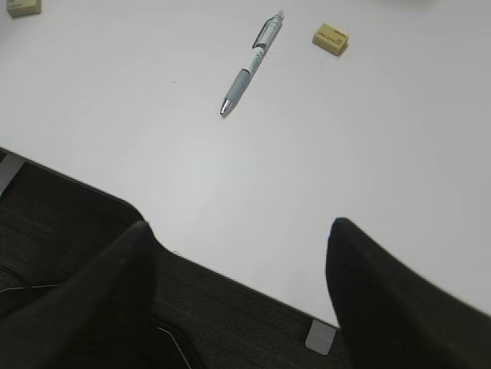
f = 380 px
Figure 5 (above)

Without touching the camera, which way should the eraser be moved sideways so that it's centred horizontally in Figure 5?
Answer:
left
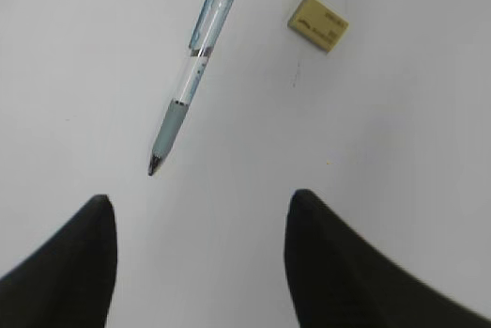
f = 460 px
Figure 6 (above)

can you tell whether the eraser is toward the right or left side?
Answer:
right
